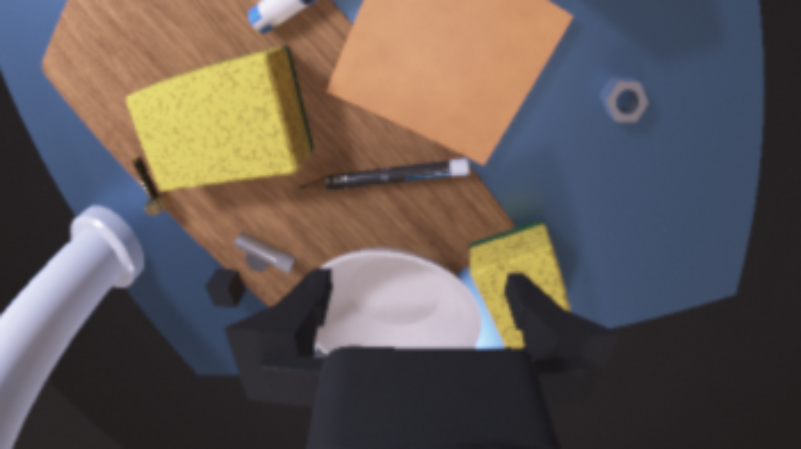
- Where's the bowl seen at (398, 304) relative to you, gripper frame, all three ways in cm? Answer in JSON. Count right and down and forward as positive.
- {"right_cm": -0.9, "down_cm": 12.0, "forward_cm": 13.3}
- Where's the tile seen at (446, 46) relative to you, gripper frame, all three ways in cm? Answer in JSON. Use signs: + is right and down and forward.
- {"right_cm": 1.8, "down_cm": -8.3, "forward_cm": 11.0}
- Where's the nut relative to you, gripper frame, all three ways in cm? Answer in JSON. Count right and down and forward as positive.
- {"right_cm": 13.8, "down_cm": -5.9, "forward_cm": 10.2}
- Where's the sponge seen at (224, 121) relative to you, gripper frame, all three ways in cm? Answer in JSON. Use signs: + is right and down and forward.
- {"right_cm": -11.4, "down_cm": -4.4, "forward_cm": 9.6}
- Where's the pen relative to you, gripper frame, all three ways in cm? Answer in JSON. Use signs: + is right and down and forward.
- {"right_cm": -1.4, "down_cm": -0.1, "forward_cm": 11.6}
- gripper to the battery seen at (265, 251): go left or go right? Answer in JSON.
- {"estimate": "left"}
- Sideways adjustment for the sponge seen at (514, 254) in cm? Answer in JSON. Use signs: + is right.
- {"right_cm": 6.8}
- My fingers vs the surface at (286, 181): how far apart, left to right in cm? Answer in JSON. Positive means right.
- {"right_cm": -9.0}
